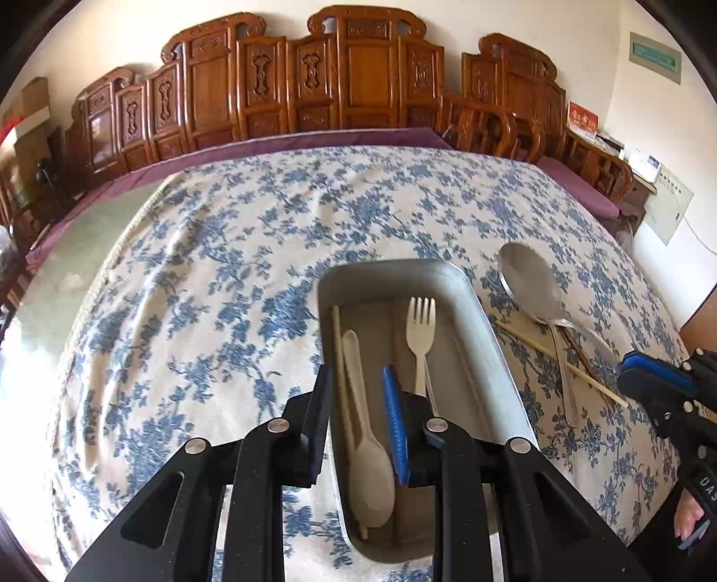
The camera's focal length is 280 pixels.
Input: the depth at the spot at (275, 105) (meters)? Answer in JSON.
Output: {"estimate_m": 0.924}
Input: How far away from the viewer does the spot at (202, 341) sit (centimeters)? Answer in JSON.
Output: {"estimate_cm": 23.0}
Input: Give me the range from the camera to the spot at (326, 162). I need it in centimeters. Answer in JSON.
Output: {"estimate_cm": 48.8}
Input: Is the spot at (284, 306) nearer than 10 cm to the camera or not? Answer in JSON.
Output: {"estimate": false}
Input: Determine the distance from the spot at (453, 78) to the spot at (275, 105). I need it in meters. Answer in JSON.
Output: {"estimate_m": 0.841}
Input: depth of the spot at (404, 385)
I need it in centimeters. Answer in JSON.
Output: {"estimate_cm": 21.1}
